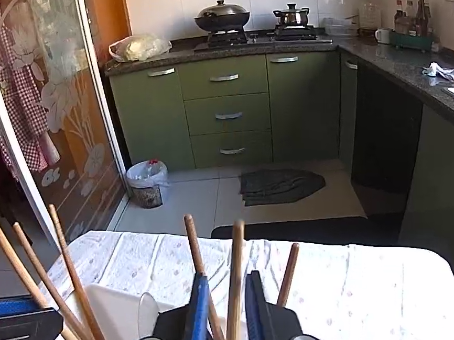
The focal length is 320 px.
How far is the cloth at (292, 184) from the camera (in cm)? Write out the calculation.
True size ~ 50.3 cm
Opposite edges: (240, 189), (325, 182)
Size in pixels = sqrt((325 - 240)**2 + (189 - 182)**2) = 85 px
Depth = focal length * true size / size in pixels = 320 * 50.3 / 85 = 189.4 cm
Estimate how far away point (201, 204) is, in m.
1.807
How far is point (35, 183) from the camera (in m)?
1.065
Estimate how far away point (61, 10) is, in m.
1.165
